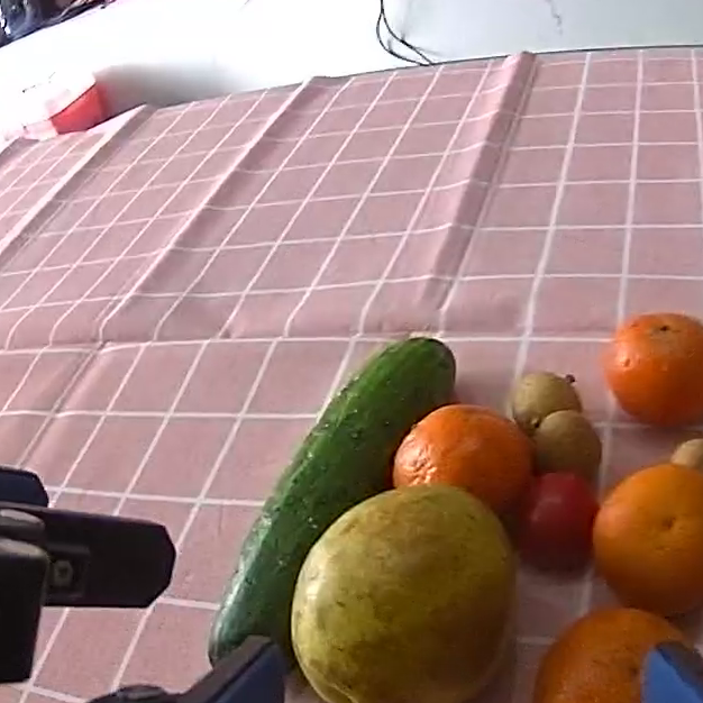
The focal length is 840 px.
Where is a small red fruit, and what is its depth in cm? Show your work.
Position in the image: (563, 507)
Endpoints: (549, 569), (566, 473)
Span in the image = √((566 - 549)² + (569 - 473)²) = 97 px
Actual span ≈ 3.1 cm
Depth = focal length · actual span / span in the image = 840 · 3.1 / 97 = 26.8 cm
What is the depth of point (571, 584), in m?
0.268
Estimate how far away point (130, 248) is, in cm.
49.4
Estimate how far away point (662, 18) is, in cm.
155.9
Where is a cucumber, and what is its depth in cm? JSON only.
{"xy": [344, 456], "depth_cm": 27.8}
